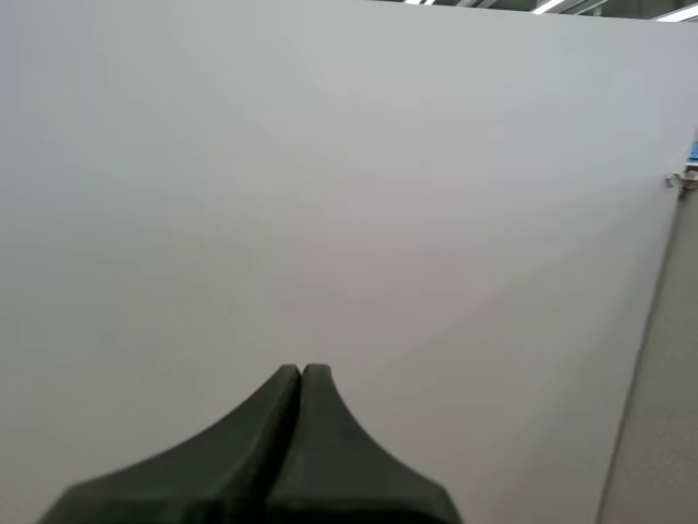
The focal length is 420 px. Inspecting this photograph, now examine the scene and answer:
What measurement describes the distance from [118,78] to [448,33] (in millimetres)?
307

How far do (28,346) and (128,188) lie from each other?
0.726ft

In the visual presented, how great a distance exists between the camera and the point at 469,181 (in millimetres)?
433

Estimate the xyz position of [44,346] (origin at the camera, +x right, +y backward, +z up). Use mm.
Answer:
(-343, -467, -90)

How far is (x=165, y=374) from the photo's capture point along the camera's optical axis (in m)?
0.488

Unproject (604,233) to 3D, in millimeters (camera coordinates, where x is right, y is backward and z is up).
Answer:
(277, -459, 36)

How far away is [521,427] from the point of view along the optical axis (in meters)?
0.538

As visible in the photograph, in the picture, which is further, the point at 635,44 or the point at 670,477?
the point at 670,477

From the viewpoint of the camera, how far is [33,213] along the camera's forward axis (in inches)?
16.67

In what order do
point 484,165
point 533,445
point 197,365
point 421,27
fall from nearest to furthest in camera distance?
point 421,27 → point 484,165 → point 197,365 → point 533,445

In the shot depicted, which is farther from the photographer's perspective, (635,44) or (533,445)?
(533,445)

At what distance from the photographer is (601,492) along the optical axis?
1.905 feet

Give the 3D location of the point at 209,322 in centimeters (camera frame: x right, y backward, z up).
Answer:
(-15.8, -47.0, -6.3)

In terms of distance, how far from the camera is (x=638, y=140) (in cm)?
42.7

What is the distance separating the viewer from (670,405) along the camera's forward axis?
1.620 feet

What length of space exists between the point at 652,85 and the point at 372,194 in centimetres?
29.4

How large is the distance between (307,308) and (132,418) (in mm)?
254

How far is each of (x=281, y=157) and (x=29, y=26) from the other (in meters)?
0.242

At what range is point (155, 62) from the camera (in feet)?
1.255

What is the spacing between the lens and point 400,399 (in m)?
0.515

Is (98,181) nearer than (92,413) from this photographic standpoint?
Yes

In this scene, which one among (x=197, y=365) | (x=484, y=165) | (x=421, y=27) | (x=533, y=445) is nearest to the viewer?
(x=421, y=27)

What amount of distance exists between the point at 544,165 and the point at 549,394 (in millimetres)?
283
